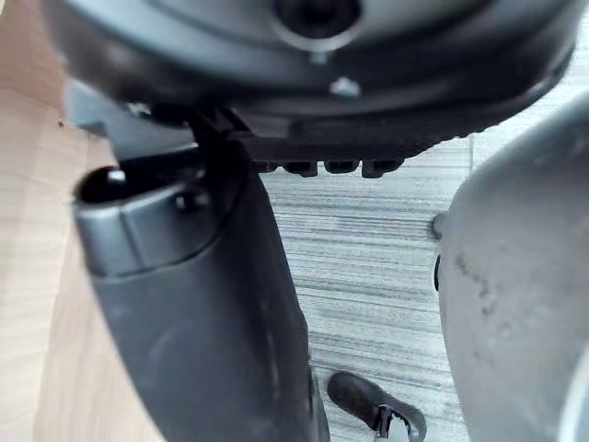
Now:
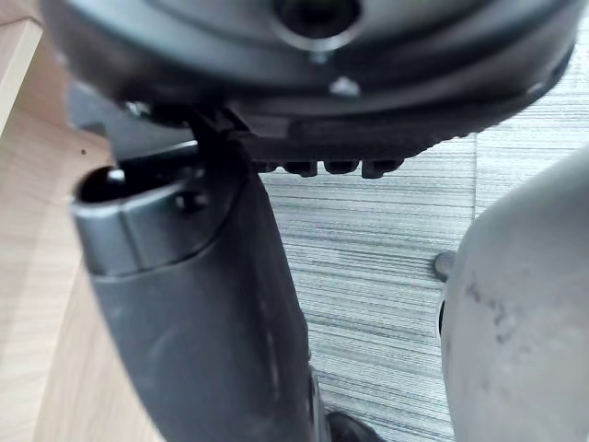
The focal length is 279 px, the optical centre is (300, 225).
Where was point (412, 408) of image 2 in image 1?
[414, 362]
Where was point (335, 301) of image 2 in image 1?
[336, 267]
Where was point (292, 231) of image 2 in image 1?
[289, 200]
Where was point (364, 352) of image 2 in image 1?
[367, 313]
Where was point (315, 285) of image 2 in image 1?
[315, 253]
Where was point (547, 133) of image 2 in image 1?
hidden
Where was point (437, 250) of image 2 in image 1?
[435, 212]
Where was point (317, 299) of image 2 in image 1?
[318, 266]
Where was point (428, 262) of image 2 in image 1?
[427, 224]
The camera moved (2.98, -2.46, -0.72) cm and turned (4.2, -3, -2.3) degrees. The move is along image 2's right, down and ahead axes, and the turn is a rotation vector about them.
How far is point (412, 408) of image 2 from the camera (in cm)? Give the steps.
Same point in image 1: (414, 362)
Lens distortion: small
Corrected for the turn = (414, 362) rotated by (-4.2, 3, 2.3) degrees = (430, 397)
Disparity in x = 430 - 412 = 18 px
Pixels from centre = 430 - 300 = 130 px
Depth = (focal length * move right - pixels from centre * move ahead) / disparity = (279 * 2.98 - 130 * (-0.72)) / 18 = (831.42 - (-93.6)) / 18 = 925.02 / 18 = 51.4 cm
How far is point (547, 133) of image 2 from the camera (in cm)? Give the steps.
Same point in image 1: hidden, so can't triangulate
Estimated depth ~ 53.0 cm
